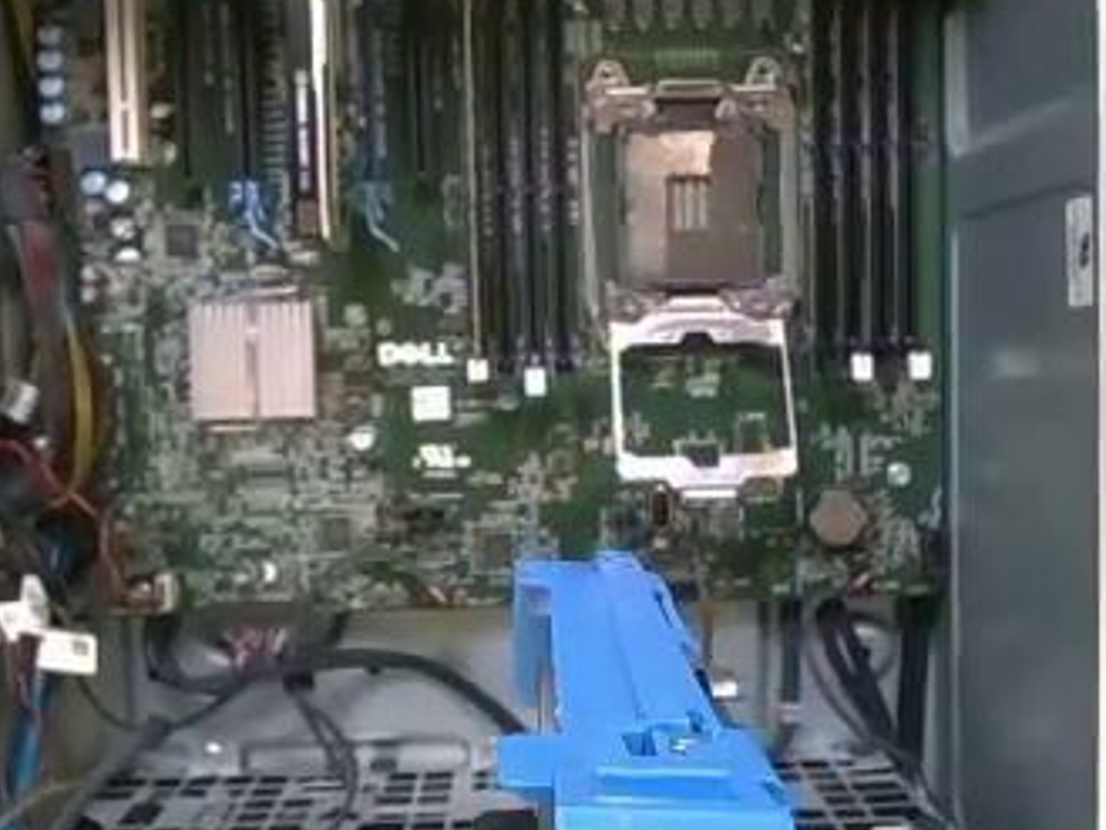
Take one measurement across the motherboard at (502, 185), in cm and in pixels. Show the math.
True size: about 30.5 cm
Endpoints: (83, 207), (933, 164)
Size in the image = sqrt((933 - 83)^2 + (207 - 164)^2) = 851 px
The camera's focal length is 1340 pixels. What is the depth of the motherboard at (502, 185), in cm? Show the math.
Distance from the camera = focal length * true size / size in the image = 1340 * 30.5 / 851 = 48.0 cm
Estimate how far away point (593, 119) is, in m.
0.48
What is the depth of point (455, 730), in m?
0.51
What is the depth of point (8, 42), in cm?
46.9
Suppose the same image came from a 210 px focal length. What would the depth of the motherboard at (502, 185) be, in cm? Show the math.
Distance from the camera = focal length * true size / size in the image = 210 * 30.5 / 851 = 7.5 cm
